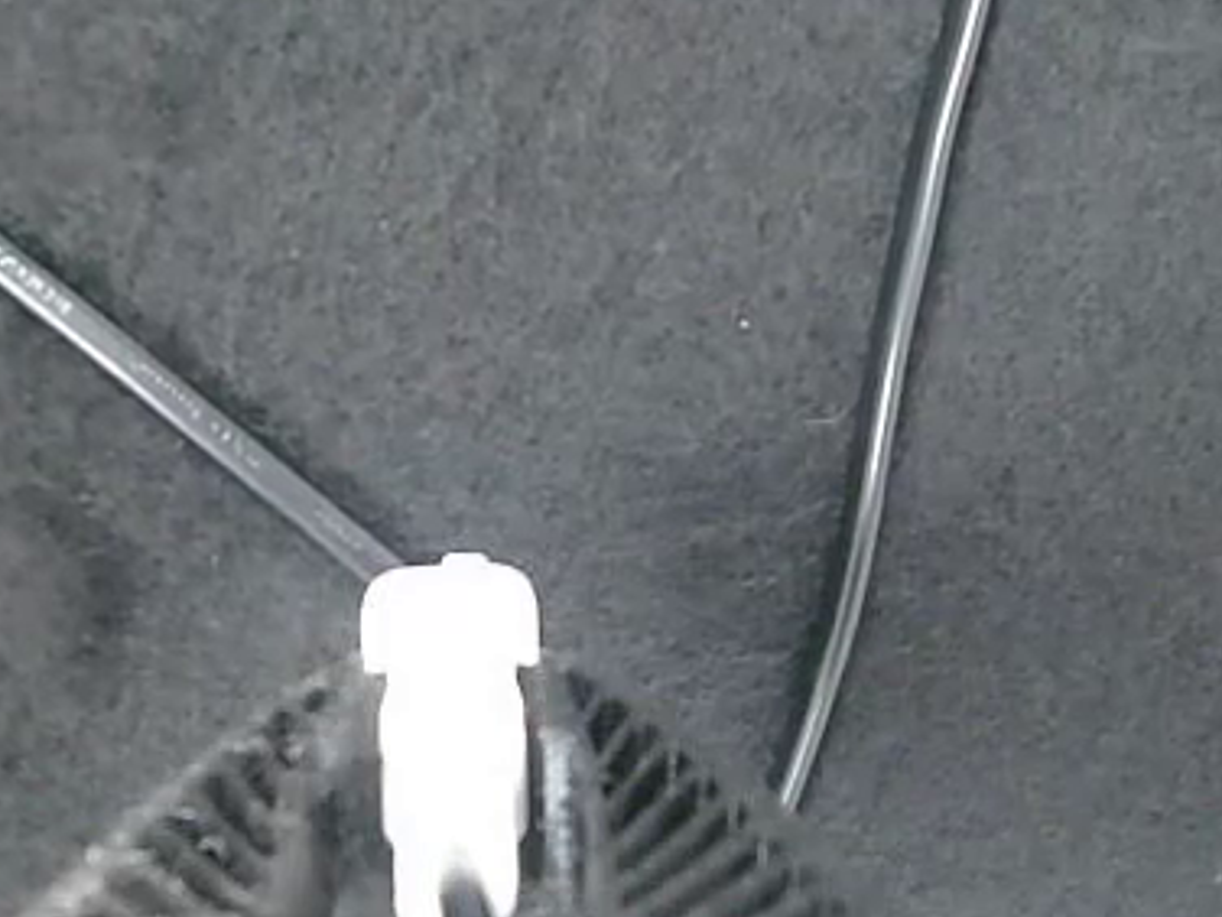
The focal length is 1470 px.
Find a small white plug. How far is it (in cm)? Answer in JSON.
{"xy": [453, 629], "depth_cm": 12.6}
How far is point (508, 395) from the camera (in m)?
0.164
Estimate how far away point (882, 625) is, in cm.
17.1
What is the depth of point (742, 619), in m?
0.170
